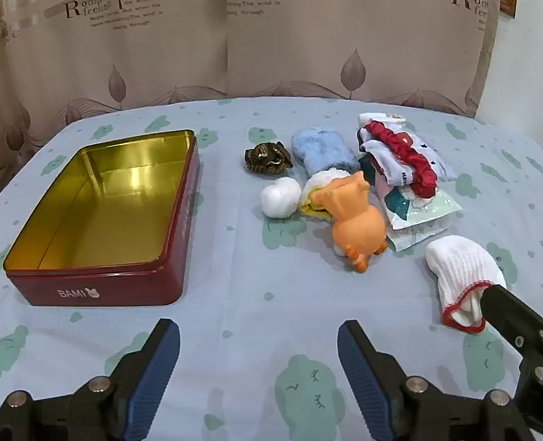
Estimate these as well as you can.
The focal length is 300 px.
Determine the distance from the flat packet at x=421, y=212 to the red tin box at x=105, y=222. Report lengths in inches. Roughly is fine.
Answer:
About 14 inches.
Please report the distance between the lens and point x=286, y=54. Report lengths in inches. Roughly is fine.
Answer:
About 21 inches from the camera.
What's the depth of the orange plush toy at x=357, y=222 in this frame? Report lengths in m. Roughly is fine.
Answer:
The orange plush toy at x=357, y=222 sits about 0.25 metres away.
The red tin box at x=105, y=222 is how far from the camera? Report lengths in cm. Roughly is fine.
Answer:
32 centimetres or so.
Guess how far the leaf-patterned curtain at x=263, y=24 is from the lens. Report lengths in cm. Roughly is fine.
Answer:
47 centimetres.
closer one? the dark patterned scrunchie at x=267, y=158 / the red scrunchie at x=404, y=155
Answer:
the red scrunchie
